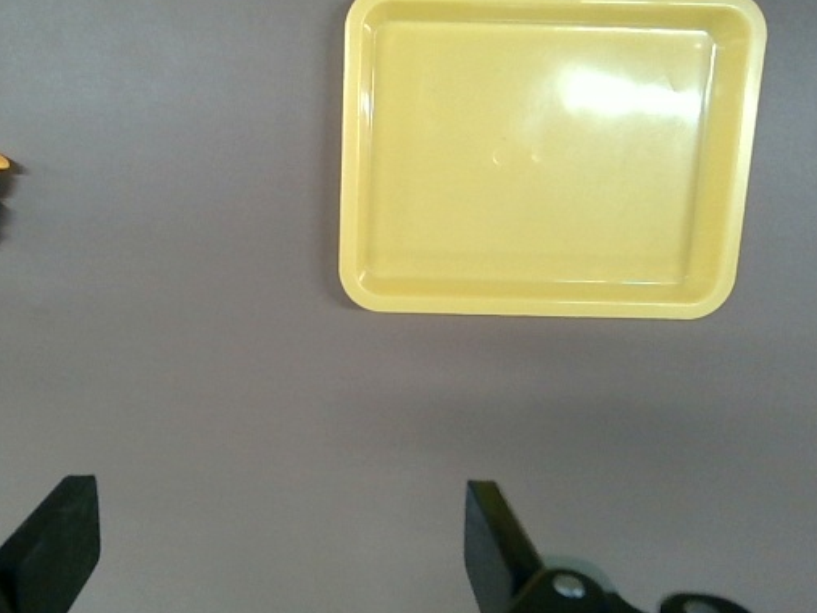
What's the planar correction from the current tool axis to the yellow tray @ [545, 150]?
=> Right by 199 mm, then up by 114 mm
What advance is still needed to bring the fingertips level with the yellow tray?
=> 382 mm
